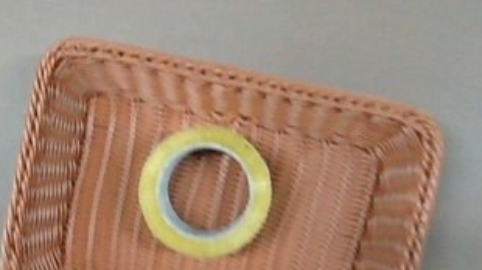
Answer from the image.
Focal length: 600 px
teleop here, will the tape near 153,197 fit between the pads at 0.05 m open?

No.

How far would I have to move to get from the basket near 50,188 to the tape near 153,197 in a straight line? Round it. Reply in plain English.

The estimated distance from the tape near 153,197 to the basket near 50,188 is 0.09 m.

Work out how far the basket near 50,188 is from the camera's viewpoint. Round it. Reply in plain English.

The distance from the camera to the basket near 50,188 comes out to 0.55 m.

